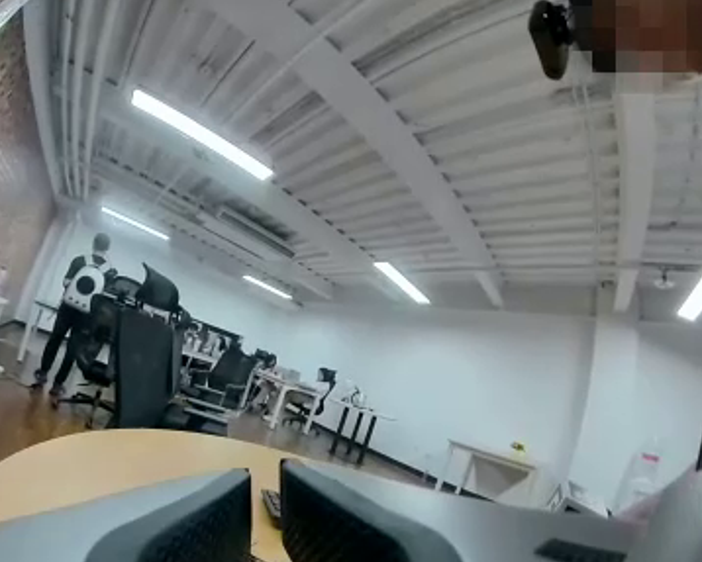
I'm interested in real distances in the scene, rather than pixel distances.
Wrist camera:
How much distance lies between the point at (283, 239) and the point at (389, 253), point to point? 1.52 m.
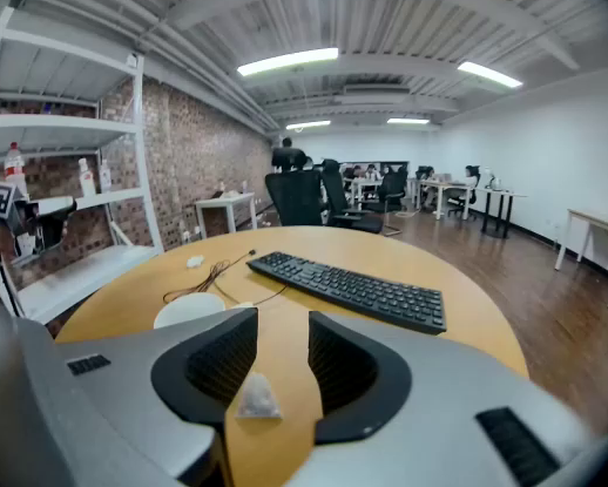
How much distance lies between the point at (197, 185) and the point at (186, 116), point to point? 0.94 m.
